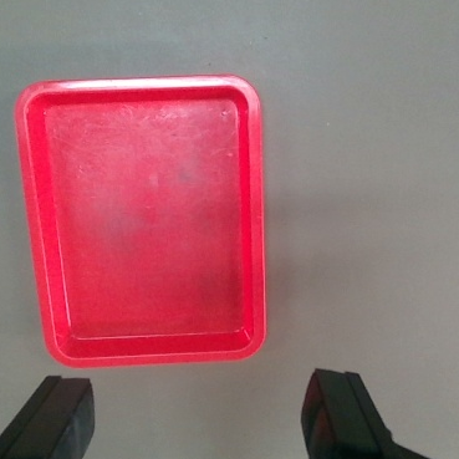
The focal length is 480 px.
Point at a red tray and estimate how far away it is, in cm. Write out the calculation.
Location: (143, 173)
Edge pixels: (136, 78), (146, 362)
Span in pixels = √((146 − 136)² + (362 − 78)²) = 284 px
True span ≈ 33.0 cm
Distance = focal length × true span / span in pixels = 480 × 33.0 / 284 = 55.8 cm
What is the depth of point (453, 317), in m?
0.62
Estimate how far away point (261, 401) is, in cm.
63.3
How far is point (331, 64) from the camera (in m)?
0.54
